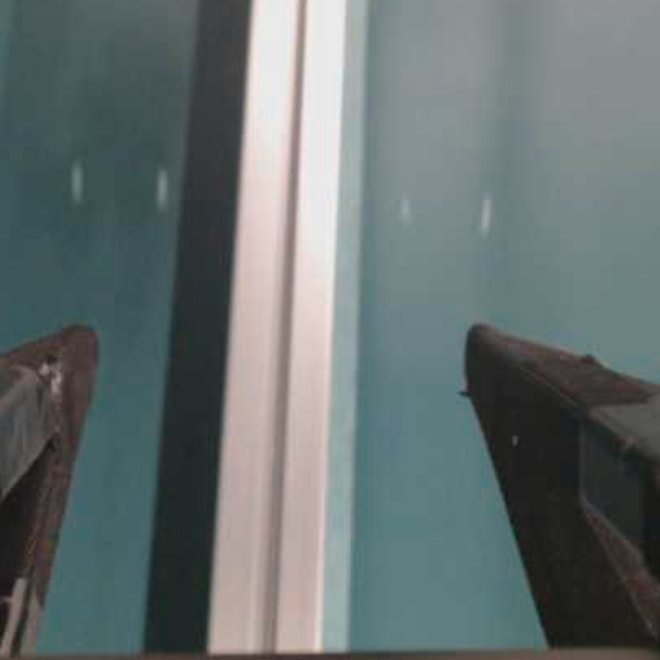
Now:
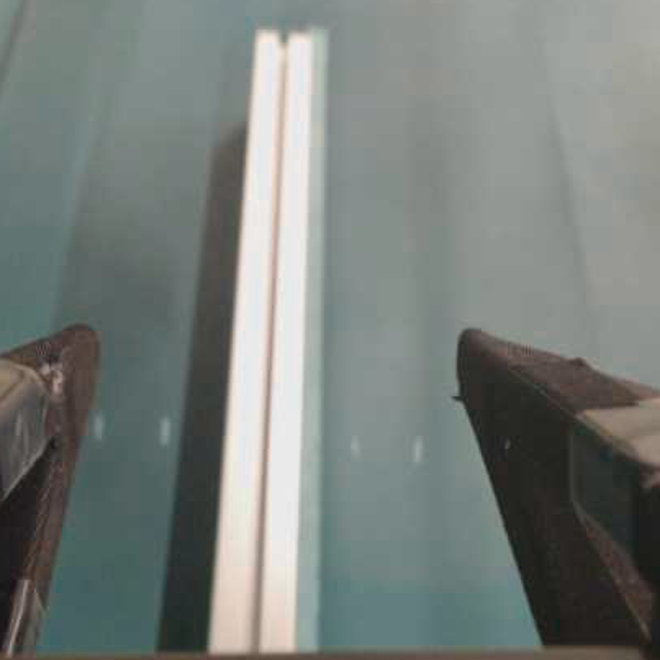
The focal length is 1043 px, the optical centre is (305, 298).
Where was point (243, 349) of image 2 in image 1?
[255, 108]
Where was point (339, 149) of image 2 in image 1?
out of view
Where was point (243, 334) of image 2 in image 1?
[254, 86]
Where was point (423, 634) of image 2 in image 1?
[481, 472]
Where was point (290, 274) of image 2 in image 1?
out of view
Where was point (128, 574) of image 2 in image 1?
[117, 398]
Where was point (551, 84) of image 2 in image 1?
out of view
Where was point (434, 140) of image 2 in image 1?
out of view
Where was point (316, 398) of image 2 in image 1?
[353, 163]
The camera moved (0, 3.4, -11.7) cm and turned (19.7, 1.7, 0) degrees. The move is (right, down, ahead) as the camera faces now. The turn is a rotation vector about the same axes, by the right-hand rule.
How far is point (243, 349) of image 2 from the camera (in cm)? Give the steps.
In image 1: (255, 108)
Lens distortion: small
Without the rotation = (255, 108) rotated by (-19.7, -1.7, 0) degrees = (224, 470)
Parallax in y = 470 - 349 = 121 px
Pixels from centre = 470 - 298 = 172 px
Depth = (focal length * move down - pixels from centre * move ahead) / parallax = (1043 * 3.4 - 172 * (-11.7)) / 121 = (3546.2 - (-2012.4)) / 121 = 5558.6 / 121 = 45.9 cm
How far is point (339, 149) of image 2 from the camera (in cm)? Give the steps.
In image 1: out of view, so can't triangulate
Depth by eye: about 61.0 cm
